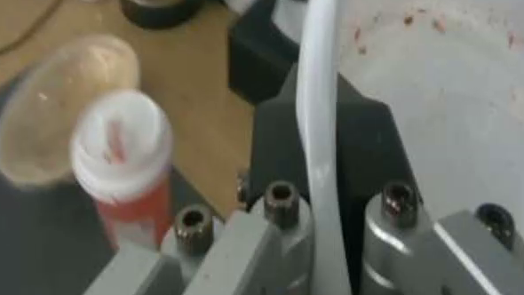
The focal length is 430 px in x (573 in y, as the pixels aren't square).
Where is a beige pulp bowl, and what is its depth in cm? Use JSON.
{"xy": [35, 127], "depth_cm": 56.6}
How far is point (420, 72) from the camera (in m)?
0.200
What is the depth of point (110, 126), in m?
0.383
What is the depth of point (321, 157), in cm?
10.3
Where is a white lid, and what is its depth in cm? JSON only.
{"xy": [121, 147], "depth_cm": 36.8}
